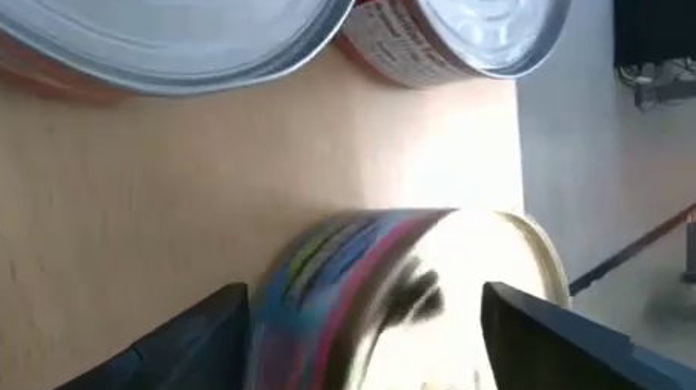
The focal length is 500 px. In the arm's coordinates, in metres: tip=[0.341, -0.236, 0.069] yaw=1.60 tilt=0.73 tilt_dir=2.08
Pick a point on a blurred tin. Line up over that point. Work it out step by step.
Blurred tin: pixel (400, 332)
Spot straight below the gripper: (373, 302)
Offset right in the image ≈ -0.002 m
Offset up in the image ≈ -0.004 m
Image right, in the arm's axes = (cos(yaw), sin(yaw)) = (cos(1.60), sin(1.60)) = (-0.029, 1.000)
Image up, in the arm's axes = (-sin(yaw), cos(yaw)) = (-1.000, -0.029)
Move = offset right · image right + offset up · image up = -0.002 · (-0.029, 1.000) + (-0.004) · (-1.000, -0.029) = (0.004, -0.002) m
New position = tip + move = (0.341, -0.236) + (0.004, -0.002) = (0.345, -0.238) m
Length of the move = √(0.004² + (-0.002)²) = 0.004 m
Lined up before the move (within 0.02 m)? 0.004 < 0.02, so yes
